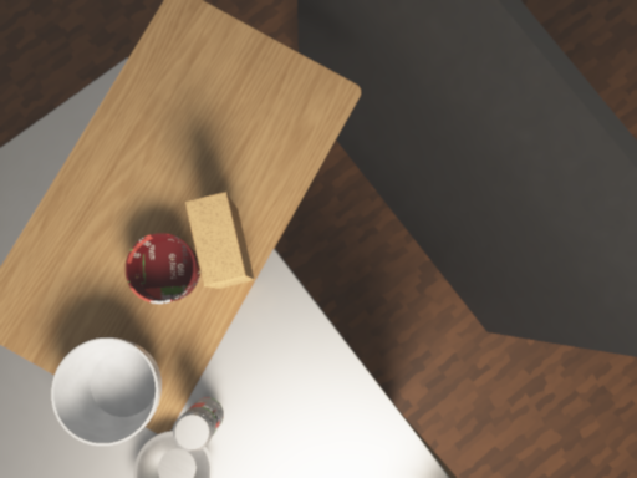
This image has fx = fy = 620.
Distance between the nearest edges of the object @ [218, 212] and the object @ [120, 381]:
13 centimetres
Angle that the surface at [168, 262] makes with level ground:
0 deg
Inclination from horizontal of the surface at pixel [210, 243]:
0 deg
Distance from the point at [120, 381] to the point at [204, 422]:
21 centimetres
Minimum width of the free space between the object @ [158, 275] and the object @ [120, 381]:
6 centimetres
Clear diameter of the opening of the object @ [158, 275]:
10 centimetres
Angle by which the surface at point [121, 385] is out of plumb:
90 deg
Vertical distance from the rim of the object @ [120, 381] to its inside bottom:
9 centimetres
